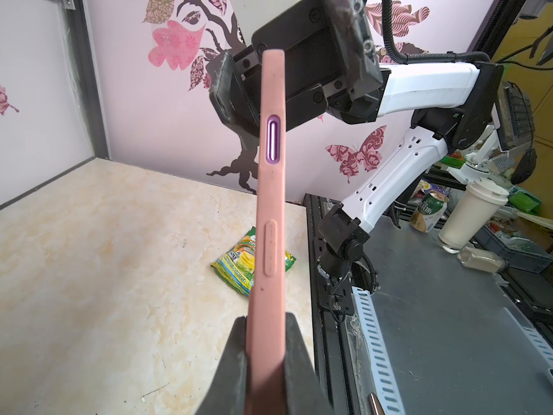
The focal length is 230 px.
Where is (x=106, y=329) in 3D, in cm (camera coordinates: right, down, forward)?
(-26.5, 17.6, 34.9)

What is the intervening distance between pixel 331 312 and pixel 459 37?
67.1 cm

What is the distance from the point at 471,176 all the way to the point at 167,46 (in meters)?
1.383

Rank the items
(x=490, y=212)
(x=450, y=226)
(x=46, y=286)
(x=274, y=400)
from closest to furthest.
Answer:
1. (x=274, y=400)
2. (x=46, y=286)
3. (x=490, y=212)
4. (x=450, y=226)

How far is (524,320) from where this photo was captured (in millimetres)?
572

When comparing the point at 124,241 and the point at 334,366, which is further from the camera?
the point at 124,241

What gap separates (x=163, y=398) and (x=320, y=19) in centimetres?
42.3

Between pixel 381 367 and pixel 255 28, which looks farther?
pixel 381 367

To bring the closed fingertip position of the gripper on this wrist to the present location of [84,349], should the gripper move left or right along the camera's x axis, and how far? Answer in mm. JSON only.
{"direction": "left", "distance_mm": 270}

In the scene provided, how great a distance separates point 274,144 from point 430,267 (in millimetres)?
706

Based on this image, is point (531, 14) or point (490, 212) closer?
point (531, 14)

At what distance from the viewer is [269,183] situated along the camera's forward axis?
8.5cm

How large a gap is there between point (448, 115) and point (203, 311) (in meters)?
0.506

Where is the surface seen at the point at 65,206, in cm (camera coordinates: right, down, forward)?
(-50.8, -0.2, 52.3)

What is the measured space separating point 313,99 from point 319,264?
41.8cm

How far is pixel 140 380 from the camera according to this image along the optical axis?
0.315m

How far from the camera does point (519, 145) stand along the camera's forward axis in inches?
26.07

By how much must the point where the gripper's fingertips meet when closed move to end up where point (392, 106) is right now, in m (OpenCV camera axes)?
(0.153, -0.167, 0.204)

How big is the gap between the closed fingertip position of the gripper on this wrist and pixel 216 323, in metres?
0.347

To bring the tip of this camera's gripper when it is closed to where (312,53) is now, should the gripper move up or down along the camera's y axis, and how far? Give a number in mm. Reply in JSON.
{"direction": "up", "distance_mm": 149}

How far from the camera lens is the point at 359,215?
0.442m

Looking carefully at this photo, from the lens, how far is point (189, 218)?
58.8 centimetres

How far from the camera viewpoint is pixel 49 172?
612 millimetres

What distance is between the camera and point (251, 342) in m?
0.072

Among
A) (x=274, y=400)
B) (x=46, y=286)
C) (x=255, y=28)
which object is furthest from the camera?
(x=46, y=286)

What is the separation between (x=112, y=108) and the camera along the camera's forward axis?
710mm

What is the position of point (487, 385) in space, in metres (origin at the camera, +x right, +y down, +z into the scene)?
(0.354, 0.280, 0.428)
